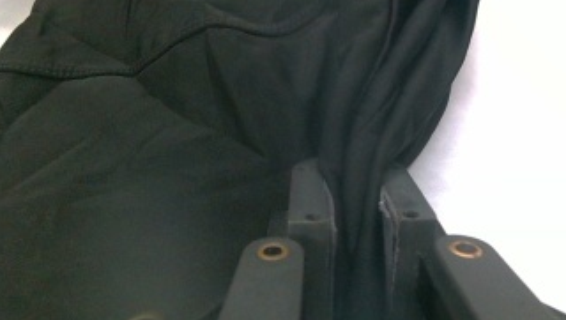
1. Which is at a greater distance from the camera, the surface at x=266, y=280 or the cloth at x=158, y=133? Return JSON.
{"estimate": "cloth at x=158, y=133"}
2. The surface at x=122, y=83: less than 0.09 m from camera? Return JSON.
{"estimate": false}
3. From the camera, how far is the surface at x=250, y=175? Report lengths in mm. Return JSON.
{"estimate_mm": 132}
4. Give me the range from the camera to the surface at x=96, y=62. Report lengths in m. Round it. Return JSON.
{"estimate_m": 0.19}
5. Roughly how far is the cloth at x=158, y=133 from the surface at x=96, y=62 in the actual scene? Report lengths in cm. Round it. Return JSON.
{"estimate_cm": 6}
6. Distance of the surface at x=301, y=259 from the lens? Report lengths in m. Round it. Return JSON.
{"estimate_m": 0.07}
